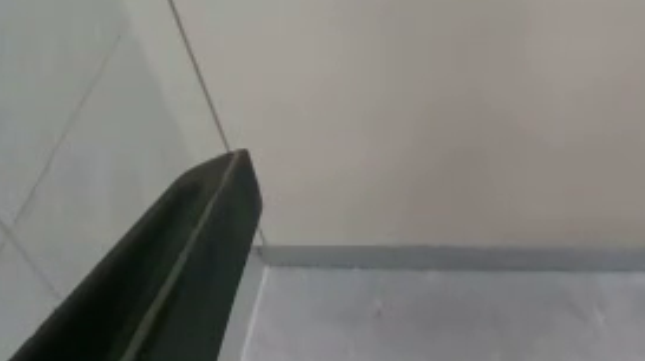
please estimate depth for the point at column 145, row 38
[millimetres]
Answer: 614mm.
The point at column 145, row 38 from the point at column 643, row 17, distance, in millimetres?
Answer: 362mm.
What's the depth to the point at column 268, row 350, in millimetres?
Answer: 799mm.
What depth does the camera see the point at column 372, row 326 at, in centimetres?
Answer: 78.1cm.
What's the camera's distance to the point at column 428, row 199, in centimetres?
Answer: 68.7cm.
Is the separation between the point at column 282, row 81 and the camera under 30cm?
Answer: Nope.
